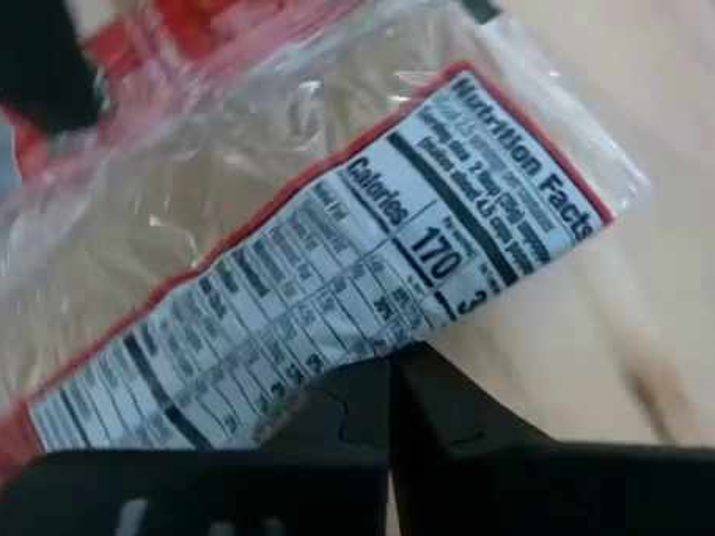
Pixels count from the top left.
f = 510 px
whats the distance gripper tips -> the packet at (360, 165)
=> About 40 millimeters.
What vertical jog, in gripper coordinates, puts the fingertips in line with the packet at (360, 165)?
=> 35 millimeters up.
